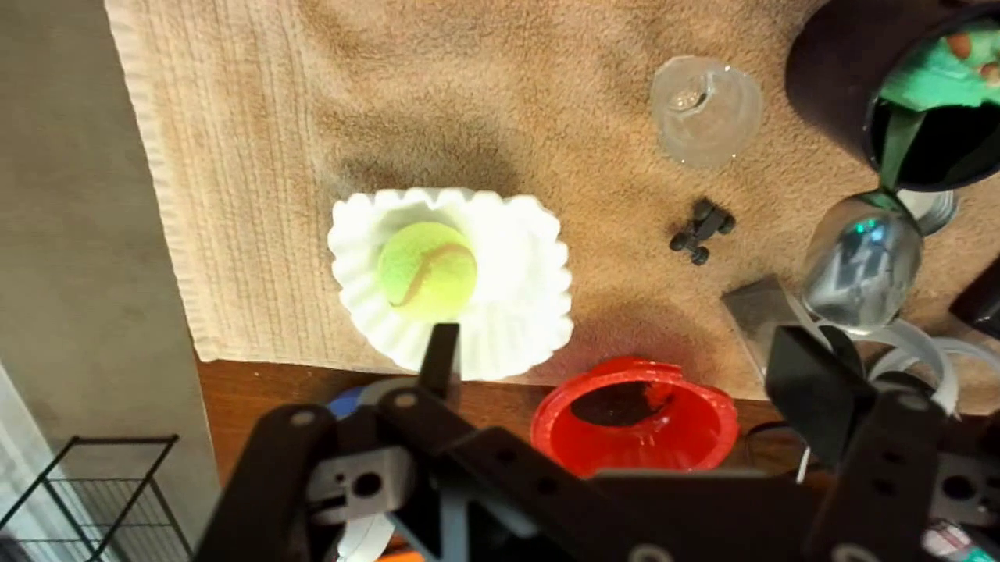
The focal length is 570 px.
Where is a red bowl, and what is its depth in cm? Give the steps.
Pixel: (722, 437)
Edge pixels: (532, 421), (736, 410)
Size in pixels = √((736 − 532)² + (421 − 410)²) = 204 px
Real size ≈ 14.2 cm
Distance = focal length × real size ÷ size in pixels = 570 × 14.2 ÷ 204 = 39.7 cm
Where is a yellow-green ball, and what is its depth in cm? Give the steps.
Pixel: (427, 272)
Edge pixels: (377, 257), (475, 286)
Size in pixels = √((475 − 377)² + (286 − 257)²) = 102 px
Real size ≈ 6.2 cm
Distance = focal length × real size ÷ size in pixels = 570 × 6.2 ÷ 102 = 34.6 cm
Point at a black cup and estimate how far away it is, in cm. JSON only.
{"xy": [840, 75], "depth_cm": 27.6}
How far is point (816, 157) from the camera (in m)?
0.35
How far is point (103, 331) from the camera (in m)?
1.43
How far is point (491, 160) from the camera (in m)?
0.36
